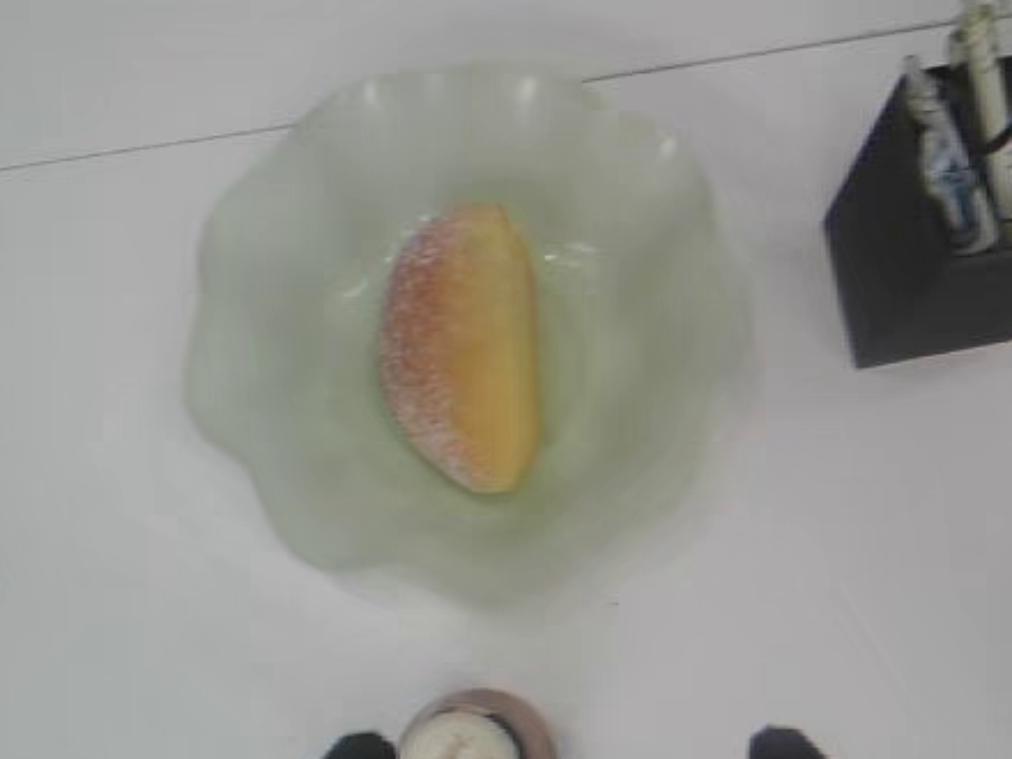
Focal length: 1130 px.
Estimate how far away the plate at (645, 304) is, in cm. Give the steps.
Actual size ≈ 21.3 cm
Edges: (201, 301), (745, 366)
Size in pixels = √((745 − 201)² + (366 − 301)²) = 548 px
Distance = focal length × actual size / size in pixels = 1130 × 21.3 / 548 = 43.9 cm
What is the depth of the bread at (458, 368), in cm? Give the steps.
Actual size ≈ 10.8 cm
Edges: (458, 208), (458, 481)
Size in pixels = 481 − 208 = 273 px
Distance = focal length × actual size / size in pixels = 1130 × 10.8 / 273 = 44.7 cm
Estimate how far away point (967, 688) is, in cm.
46.1
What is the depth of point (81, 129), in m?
0.520
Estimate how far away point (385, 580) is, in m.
0.473
